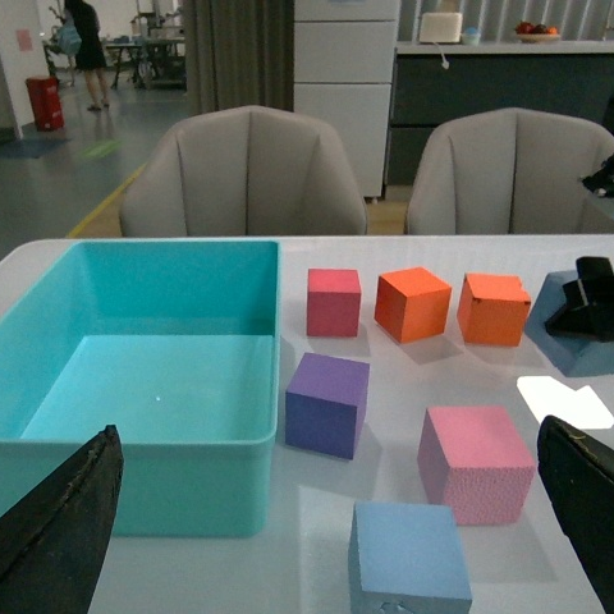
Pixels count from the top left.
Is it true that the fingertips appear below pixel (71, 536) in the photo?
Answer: No.
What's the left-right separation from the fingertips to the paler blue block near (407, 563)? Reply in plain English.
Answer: 6.8 cm right to line up with the paler blue block near (407, 563).
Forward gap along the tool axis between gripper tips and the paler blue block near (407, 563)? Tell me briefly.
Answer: Estimated 9.7 cm.
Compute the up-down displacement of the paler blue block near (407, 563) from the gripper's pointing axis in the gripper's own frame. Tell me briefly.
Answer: Should be 19.1 cm down.
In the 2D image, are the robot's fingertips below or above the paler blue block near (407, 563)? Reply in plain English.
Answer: In the 2D image, the robot's fingertips are above the paler blue block near (407, 563).
